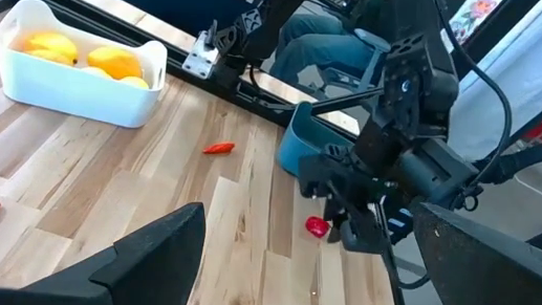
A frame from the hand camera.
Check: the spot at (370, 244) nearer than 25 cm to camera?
No

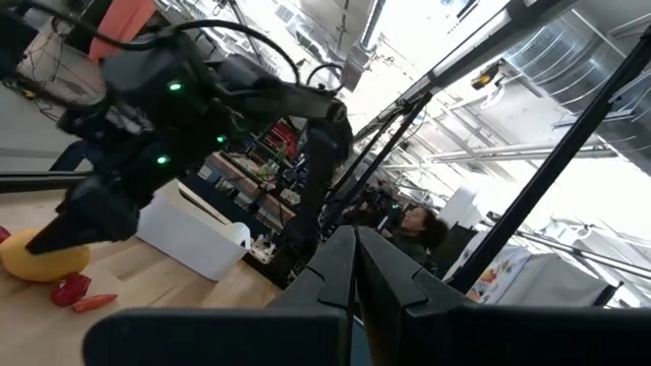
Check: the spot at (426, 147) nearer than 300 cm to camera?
No

